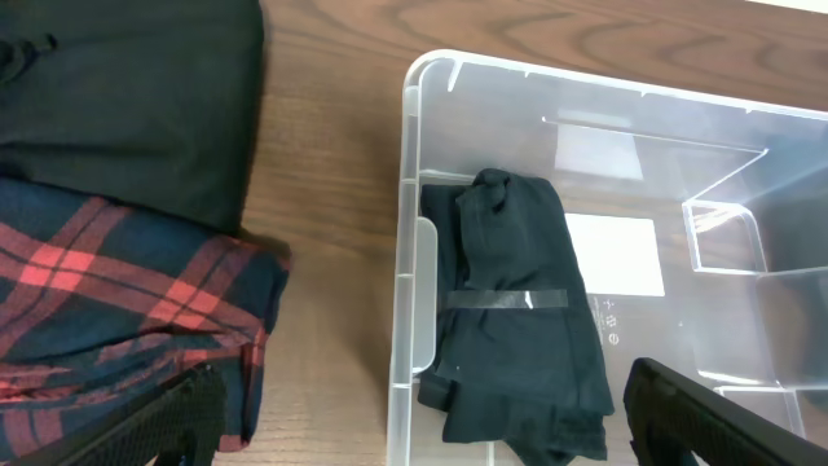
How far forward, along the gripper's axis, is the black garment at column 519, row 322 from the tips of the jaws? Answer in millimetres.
About 170 mm.
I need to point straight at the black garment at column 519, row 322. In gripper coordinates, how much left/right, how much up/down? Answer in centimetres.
In the end effector's frame, pointing the fingers straight at the black garment at column 519, row 322 calls for a shift of 7.3 cm to the right and 11.7 cm down.
